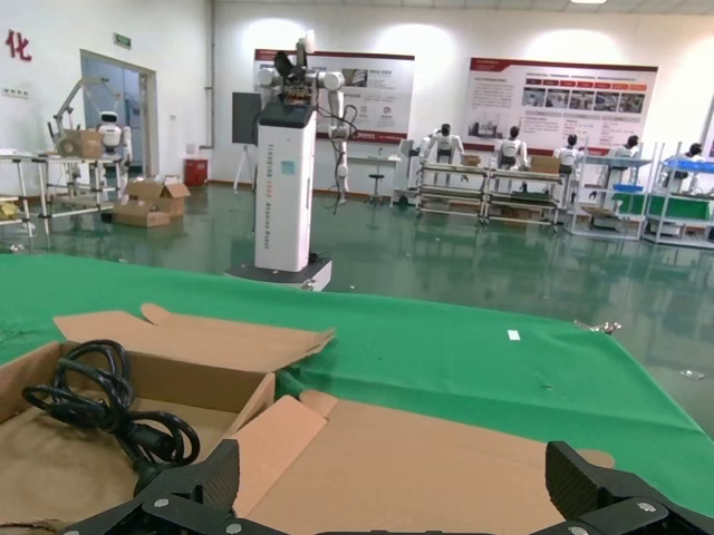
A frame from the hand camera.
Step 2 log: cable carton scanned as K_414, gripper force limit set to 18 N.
Is it more than 3 metres from the camera to point x=538, y=176? yes
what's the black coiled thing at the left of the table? a black cable
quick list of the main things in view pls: cardboard boxes, black cable, green tablecloth, robots, wall posters, shelves, gripper fingers
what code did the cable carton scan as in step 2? K_414
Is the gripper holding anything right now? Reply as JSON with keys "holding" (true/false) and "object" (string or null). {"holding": false, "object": null}
